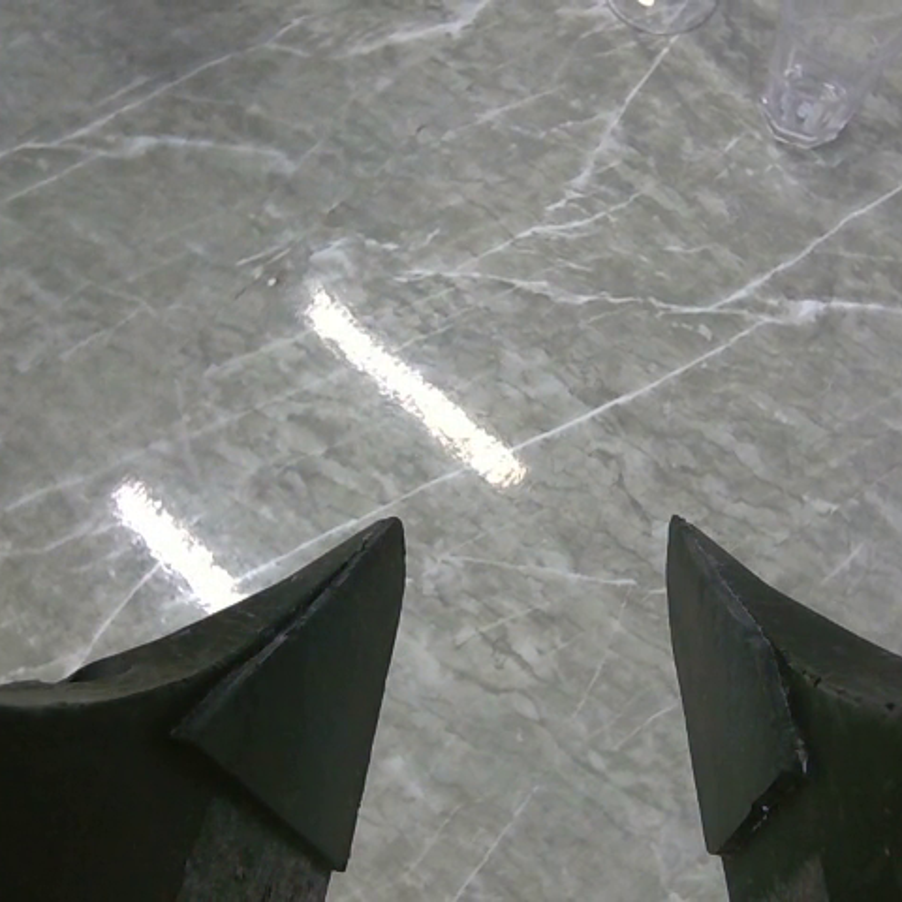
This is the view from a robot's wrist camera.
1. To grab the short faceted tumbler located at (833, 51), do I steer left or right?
For the short faceted tumbler located at (833, 51), it's right.
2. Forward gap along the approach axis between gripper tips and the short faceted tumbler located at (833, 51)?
The short faceted tumbler located at (833, 51): 36.9 cm.
